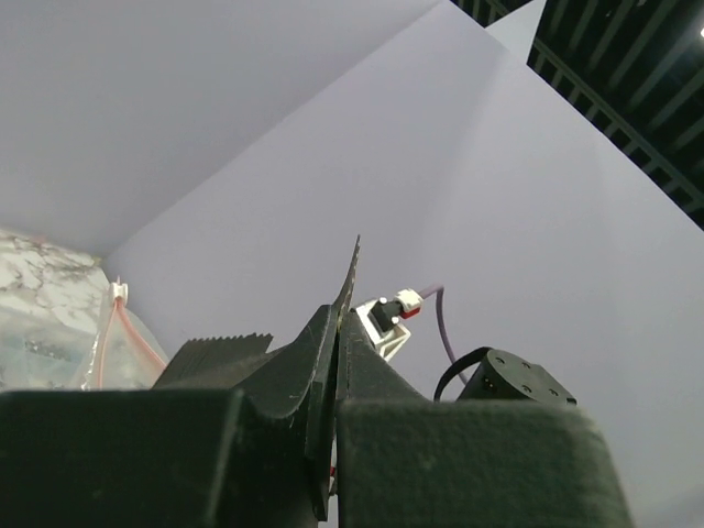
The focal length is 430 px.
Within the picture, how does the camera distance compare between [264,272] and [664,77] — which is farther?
[664,77]

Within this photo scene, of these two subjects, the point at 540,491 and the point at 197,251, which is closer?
the point at 540,491

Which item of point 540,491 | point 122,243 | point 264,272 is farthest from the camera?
point 122,243

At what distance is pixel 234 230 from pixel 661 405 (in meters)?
0.823

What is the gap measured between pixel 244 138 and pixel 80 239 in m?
0.384

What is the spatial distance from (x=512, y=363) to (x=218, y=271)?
0.711 m

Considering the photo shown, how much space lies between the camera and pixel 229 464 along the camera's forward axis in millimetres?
35

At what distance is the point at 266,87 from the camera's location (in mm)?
825

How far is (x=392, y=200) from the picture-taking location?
83.2 centimetres

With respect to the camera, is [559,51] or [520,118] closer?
[520,118]

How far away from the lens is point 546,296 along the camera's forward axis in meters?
0.739

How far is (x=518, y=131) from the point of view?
81.2 cm

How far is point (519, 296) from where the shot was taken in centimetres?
74.8

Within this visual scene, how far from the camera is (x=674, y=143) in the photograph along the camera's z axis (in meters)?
2.563

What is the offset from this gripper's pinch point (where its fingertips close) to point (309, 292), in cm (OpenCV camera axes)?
(-8.2, 2.5, 69.0)

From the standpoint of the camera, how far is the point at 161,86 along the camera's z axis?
0.686 m

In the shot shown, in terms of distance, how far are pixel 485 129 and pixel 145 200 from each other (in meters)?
0.691

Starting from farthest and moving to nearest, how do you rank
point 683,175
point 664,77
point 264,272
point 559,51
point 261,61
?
1. point 559,51
2. point 683,175
3. point 664,77
4. point 264,272
5. point 261,61

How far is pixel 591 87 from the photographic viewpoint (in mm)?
2799

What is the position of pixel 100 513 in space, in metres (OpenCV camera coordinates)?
(-0.017, 0.016, 0.028)

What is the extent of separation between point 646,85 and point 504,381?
3016 millimetres

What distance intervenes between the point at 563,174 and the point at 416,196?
268 millimetres

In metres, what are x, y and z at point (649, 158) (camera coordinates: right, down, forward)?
(1.829, -0.685, 2.646)

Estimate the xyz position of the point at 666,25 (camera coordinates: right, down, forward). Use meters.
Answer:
(1.668, -1.305, 2.289)

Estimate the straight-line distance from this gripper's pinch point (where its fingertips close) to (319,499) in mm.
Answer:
73

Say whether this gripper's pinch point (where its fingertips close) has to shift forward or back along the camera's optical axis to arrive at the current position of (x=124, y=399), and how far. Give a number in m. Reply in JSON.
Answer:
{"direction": "back", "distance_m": 0.116}

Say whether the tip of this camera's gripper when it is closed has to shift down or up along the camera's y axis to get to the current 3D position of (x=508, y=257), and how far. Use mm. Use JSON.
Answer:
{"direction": "up", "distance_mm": 39}
